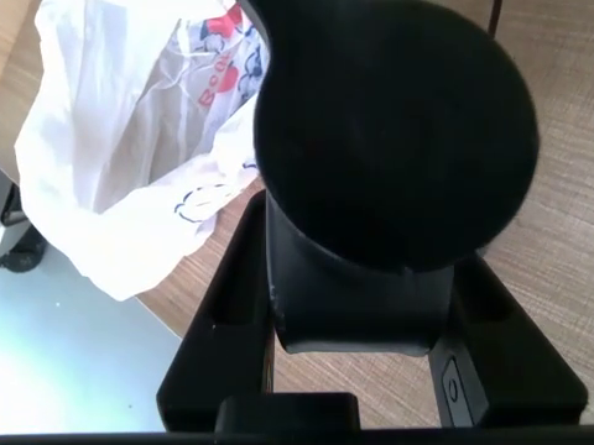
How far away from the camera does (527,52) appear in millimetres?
229

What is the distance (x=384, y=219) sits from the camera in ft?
0.192

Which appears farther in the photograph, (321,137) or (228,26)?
(228,26)

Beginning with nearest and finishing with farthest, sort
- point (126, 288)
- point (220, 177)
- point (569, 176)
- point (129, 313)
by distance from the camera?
point (569, 176), point (220, 177), point (126, 288), point (129, 313)

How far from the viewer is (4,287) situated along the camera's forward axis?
1861 millimetres

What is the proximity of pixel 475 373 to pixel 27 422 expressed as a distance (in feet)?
6.556

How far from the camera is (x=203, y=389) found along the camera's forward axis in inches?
2.74

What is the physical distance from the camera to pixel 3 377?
1724mm

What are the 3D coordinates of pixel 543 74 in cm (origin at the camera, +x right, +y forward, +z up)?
(14.0, 22.3, 8.4)

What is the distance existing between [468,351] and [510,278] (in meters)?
0.161

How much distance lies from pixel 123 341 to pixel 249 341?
4.848 ft

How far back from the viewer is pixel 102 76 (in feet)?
1.262

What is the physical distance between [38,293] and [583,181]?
196.4 centimetres

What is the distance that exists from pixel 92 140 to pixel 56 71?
6.8cm

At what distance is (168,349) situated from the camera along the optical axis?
4.167ft

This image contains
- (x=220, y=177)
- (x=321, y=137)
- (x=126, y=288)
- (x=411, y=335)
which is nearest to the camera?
(x=321, y=137)

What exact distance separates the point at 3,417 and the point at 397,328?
2159mm

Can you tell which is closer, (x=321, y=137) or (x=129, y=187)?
(x=321, y=137)

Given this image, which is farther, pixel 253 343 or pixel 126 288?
pixel 126 288

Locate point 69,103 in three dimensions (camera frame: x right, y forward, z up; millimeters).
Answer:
(-216, 385, 114)

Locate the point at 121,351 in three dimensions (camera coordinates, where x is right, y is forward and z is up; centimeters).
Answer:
(-59.3, 137.2, -43.9)

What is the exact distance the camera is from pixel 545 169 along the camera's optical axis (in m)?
0.214

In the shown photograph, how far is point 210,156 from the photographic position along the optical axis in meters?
0.260
